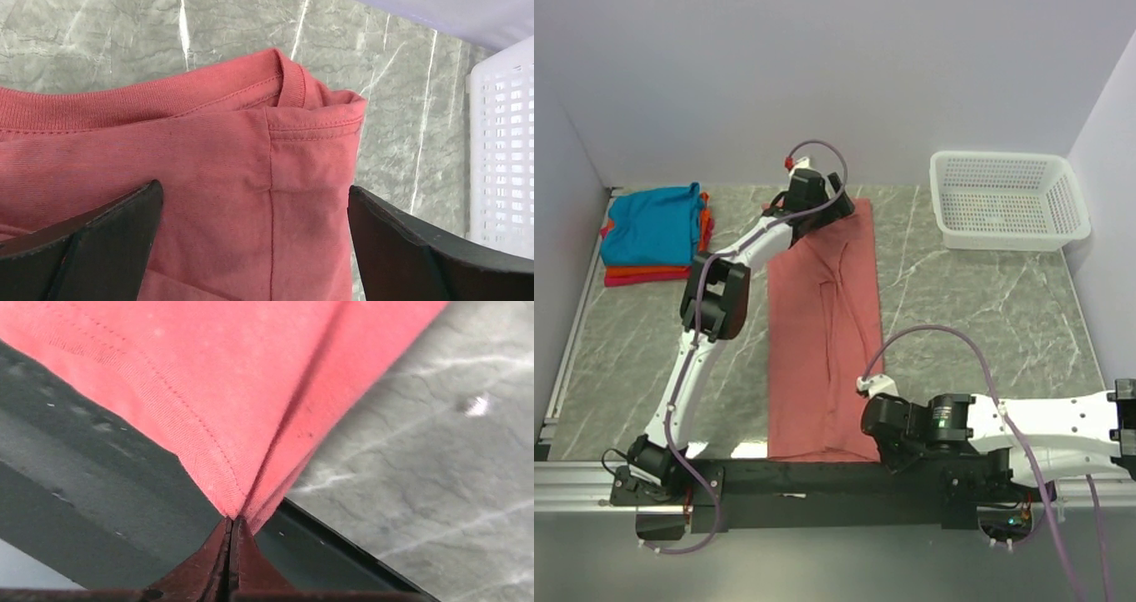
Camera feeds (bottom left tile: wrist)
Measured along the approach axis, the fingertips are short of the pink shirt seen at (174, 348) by 4.3 centimeters.
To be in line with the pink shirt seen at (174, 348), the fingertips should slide 2.2 centimeters to the left.
